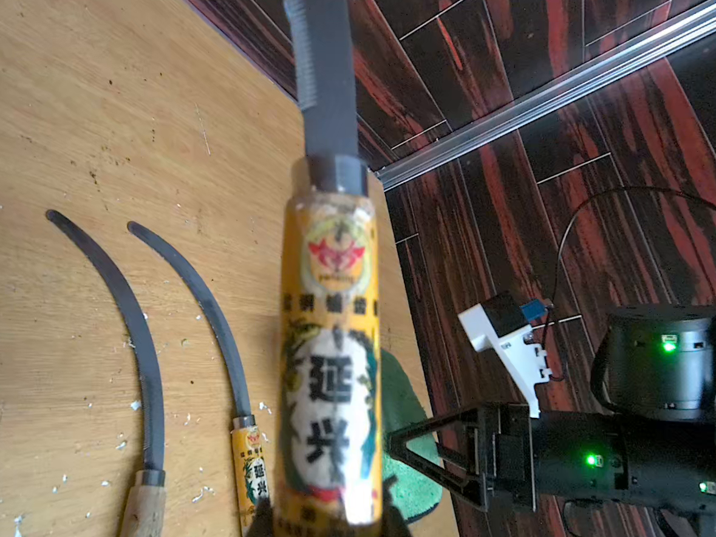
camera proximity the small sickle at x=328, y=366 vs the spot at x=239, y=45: small sickle at x=328, y=366
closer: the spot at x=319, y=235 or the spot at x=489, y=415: spot at x=319, y=235
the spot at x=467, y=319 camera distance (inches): 13.8
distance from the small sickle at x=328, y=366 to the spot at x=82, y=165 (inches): 11.1
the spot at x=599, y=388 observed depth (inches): 12.5
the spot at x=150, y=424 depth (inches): 9.5
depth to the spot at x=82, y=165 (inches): 10.4
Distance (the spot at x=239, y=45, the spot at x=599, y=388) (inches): 20.3
